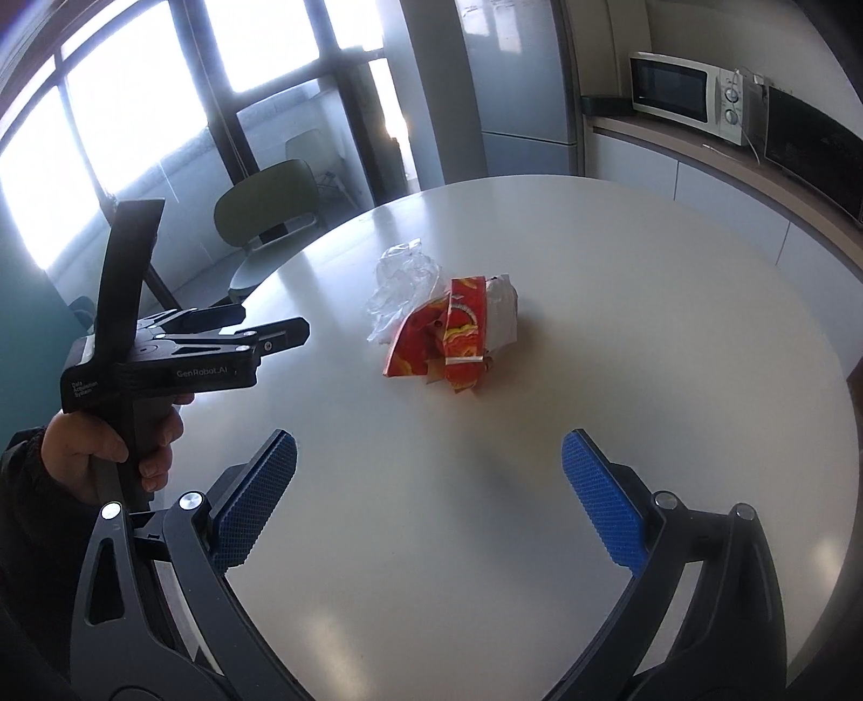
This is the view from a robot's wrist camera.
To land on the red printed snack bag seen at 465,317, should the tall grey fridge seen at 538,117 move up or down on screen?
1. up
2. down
2
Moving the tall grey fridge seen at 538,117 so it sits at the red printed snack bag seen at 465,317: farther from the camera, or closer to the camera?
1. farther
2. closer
2
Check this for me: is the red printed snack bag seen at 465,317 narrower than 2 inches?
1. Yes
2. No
1
